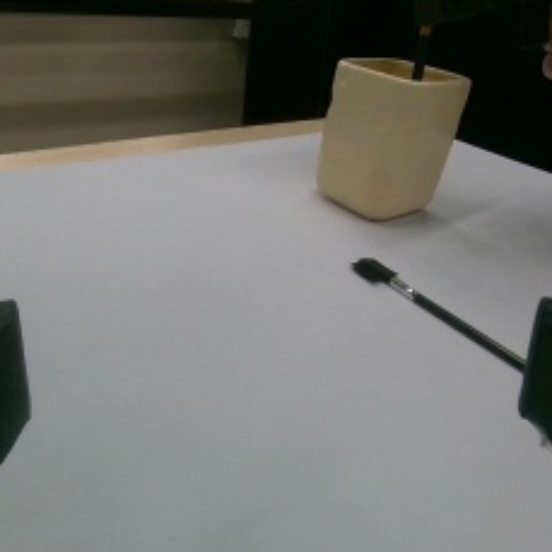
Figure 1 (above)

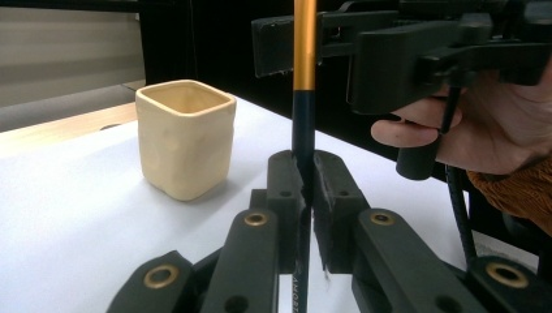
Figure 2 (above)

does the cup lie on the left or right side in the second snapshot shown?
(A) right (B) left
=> B
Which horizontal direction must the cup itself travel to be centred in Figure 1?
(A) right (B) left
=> B
